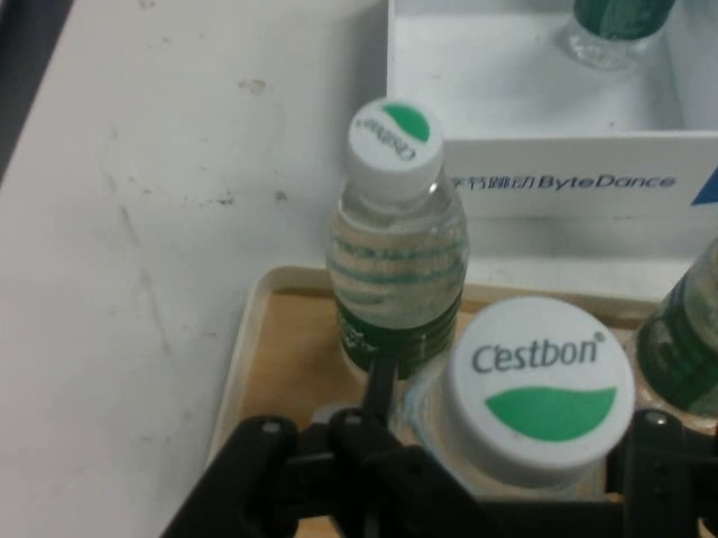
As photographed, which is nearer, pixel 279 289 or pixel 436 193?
pixel 436 193

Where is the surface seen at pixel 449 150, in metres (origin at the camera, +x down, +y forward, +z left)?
(-0.062, 0.358, -0.047)

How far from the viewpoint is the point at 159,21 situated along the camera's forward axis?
0.508 m

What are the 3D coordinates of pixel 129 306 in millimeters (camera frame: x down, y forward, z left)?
(23, 405, 137)

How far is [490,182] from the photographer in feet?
1.248

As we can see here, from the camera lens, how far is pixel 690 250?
40.1 cm

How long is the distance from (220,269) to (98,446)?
119mm

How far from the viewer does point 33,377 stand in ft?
1.276

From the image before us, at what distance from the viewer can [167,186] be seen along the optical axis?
0.442 m

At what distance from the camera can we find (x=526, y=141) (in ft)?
1.144

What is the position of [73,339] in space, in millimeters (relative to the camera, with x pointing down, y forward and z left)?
(41, 398, 167)

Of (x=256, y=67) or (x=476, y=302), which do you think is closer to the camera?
(x=476, y=302)

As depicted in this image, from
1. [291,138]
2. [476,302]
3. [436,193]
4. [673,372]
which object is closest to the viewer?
[436,193]

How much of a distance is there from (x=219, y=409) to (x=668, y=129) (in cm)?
32.3

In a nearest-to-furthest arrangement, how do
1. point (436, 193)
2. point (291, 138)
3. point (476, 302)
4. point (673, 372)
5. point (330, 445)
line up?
point (330, 445)
point (436, 193)
point (673, 372)
point (476, 302)
point (291, 138)

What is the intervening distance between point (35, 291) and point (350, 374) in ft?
0.657

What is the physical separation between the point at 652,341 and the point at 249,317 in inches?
8.16

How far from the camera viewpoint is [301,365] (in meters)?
0.378

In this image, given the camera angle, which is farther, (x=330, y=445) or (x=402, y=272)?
(x=402, y=272)

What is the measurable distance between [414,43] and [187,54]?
0.163 m

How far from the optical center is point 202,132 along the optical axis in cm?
46.0

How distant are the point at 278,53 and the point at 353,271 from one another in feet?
0.943

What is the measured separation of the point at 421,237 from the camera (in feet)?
0.779
